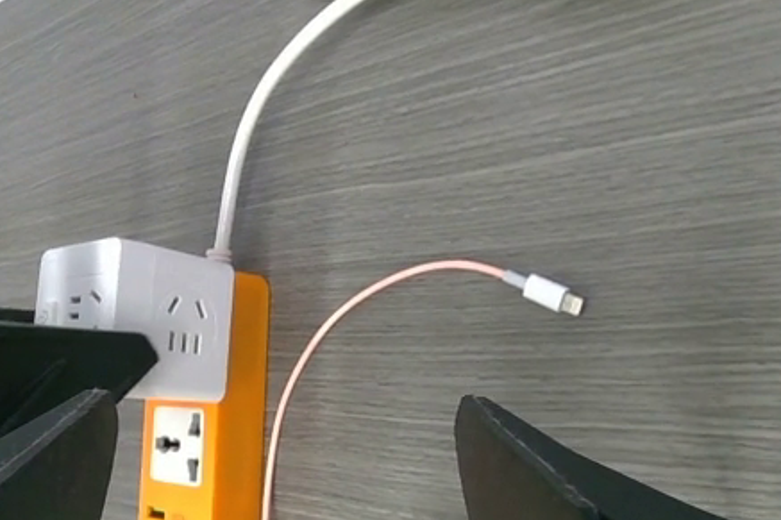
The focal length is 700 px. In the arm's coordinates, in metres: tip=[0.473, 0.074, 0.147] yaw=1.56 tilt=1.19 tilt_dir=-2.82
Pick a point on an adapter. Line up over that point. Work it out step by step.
Adapter: pixel (204, 449)
Going straight down, the gripper lands at: (518, 433)
Error right in the image ≈ -0.128 m
Error up in the image ≈ -0.004 m
Image right, in the arm's axes = (cos(yaw), sin(yaw)) = (cos(1.56), sin(1.56)) = (0.011, 1.000)
Image up, in the arm's axes = (-sin(yaw), cos(yaw)) = (-1.000, 0.011)
Move = error right × image right + error up × image up = -0.128 × (0.011, 1.000) + (-0.004) × (-1.000, 0.011) = (0.003, -0.128) m
New position = tip + move = (0.473, 0.074) + (0.003, -0.128) = (0.476, -0.054) m
Distance to move = √(0.003² + (-0.128)²) = 0.128 m
Already lined up (within 0.02 m)? 0.128 ≥ 0.02, so no
